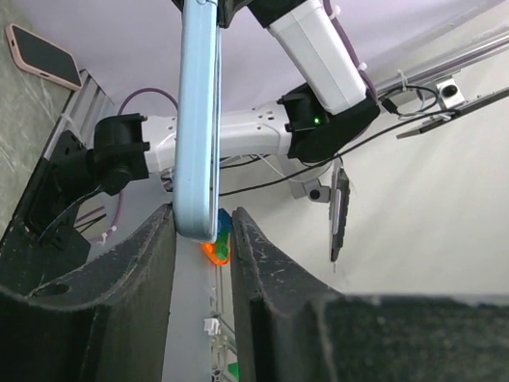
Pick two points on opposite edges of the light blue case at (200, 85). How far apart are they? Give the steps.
True span ≈ 1.3 cm
Edge pixels: (179, 84), (218, 86)
Apparent span = sqrt((218 - 179)^2 + (86 - 84)^2) = 39 px
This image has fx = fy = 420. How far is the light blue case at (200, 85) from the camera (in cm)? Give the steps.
Distance from the camera = focal length * true span / apparent span = 420 * 1.3 / 39 = 14.0 cm
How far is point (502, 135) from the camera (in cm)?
117.9
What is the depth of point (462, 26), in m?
0.860
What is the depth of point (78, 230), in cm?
59.6
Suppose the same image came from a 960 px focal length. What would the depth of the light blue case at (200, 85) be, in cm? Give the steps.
Distance from the camera = focal length * true span / apparent span = 960 * 1.3 / 39 = 32.0 cm
